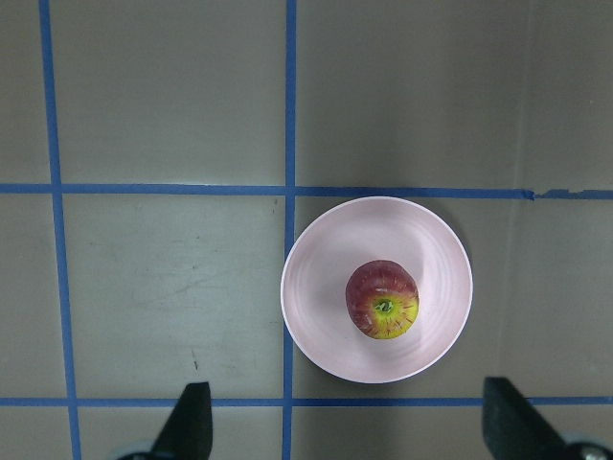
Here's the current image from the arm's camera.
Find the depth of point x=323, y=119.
45.6 centimetres.
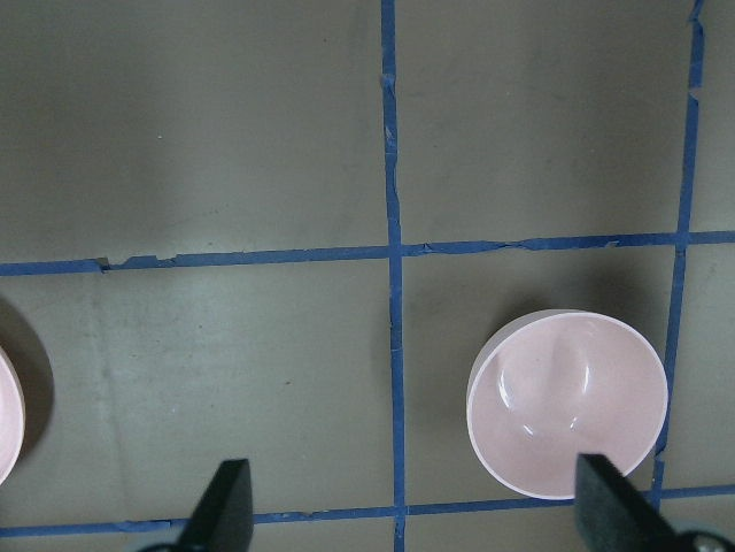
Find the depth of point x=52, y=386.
42.3 centimetres.
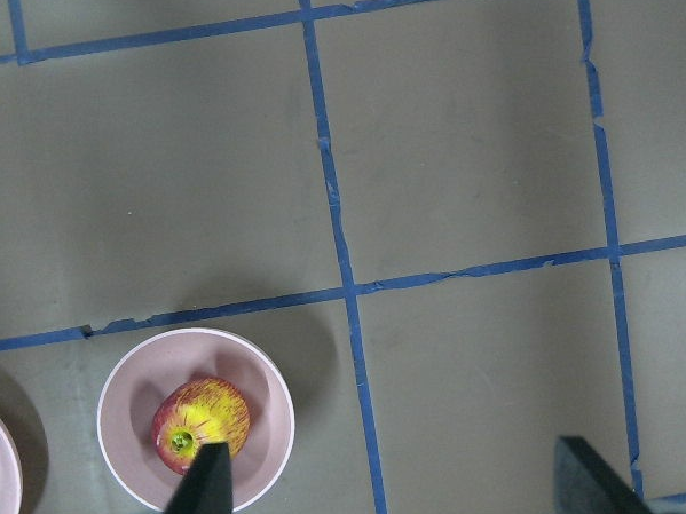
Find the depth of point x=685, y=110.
45.5 centimetres.
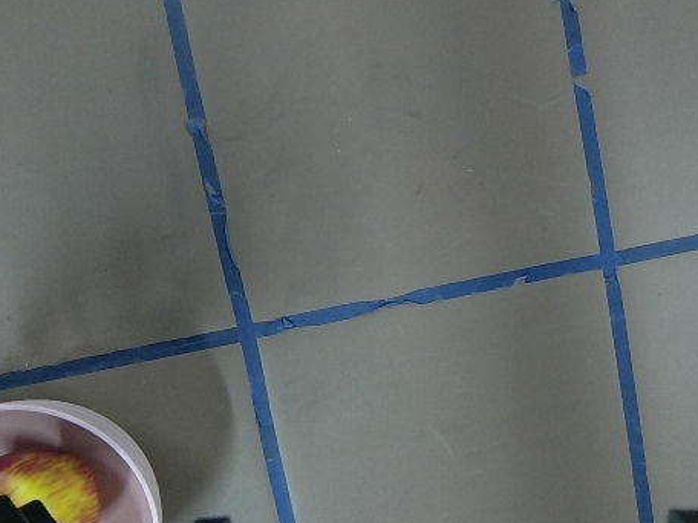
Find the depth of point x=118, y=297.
44.7 centimetres.
